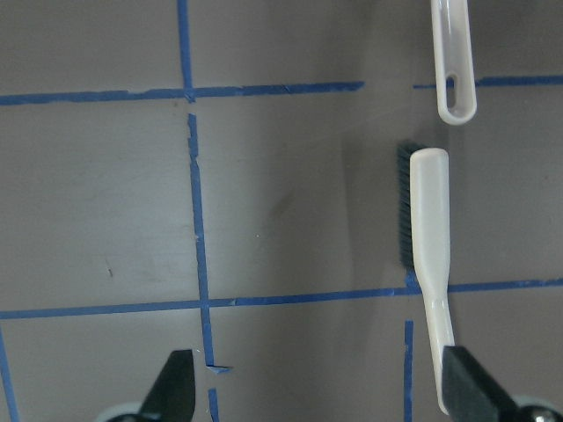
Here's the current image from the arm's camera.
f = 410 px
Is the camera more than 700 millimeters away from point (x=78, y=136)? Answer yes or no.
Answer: No
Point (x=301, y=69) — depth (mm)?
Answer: I'd say 359 millimeters.
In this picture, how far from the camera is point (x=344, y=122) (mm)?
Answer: Somewhere near 375 millimeters.
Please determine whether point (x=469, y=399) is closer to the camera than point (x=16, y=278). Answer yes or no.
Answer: Yes
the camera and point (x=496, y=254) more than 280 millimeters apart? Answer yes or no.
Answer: Yes
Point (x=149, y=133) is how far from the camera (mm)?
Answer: 373 millimeters or so.
